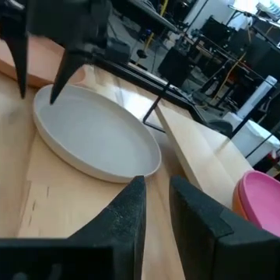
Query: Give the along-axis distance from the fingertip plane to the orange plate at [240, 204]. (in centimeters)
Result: approx. 10.9 centimeters
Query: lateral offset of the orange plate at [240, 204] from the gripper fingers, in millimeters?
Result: 89 millimeters right
